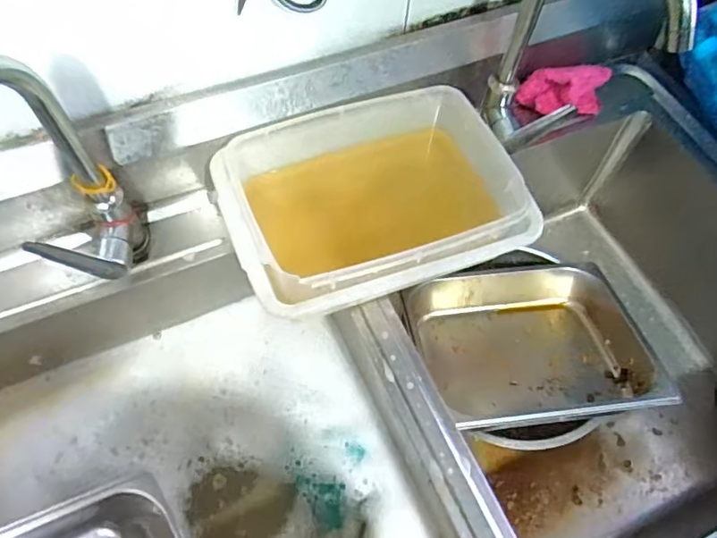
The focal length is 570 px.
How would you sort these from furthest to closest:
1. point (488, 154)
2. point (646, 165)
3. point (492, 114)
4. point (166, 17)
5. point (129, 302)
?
point (646, 165), point (129, 302), point (492, 114), point (488, 154), point (166, 17)

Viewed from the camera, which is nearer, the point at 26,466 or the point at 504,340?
the point at 26,466

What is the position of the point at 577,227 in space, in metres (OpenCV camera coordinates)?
(0.382, -0.073, 0.989)

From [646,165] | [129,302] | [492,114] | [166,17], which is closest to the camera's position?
[166,17]

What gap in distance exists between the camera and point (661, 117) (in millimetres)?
832

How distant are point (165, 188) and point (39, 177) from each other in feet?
0.43

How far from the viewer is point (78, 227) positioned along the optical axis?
2.202 ft

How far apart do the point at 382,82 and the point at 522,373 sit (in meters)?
0.43

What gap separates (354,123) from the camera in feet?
2.25

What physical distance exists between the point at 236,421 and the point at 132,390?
0.14 meters

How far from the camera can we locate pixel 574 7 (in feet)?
2.48

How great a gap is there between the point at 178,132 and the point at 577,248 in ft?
2.28

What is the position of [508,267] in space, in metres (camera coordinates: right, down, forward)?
(0.232, -0.002, 0.876)

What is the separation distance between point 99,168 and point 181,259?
146 mm

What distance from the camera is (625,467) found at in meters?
0.81

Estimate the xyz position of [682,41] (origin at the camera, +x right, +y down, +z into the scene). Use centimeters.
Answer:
(29.4, -20.6, 51.3)

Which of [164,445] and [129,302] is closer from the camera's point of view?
[164,445]

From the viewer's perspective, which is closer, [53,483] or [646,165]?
[53,483]

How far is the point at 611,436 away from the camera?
32.64 inches

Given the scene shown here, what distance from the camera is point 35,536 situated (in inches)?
23.54

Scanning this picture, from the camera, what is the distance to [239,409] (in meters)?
0.74

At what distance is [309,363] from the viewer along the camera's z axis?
0.77 metres

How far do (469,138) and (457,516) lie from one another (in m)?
0.42
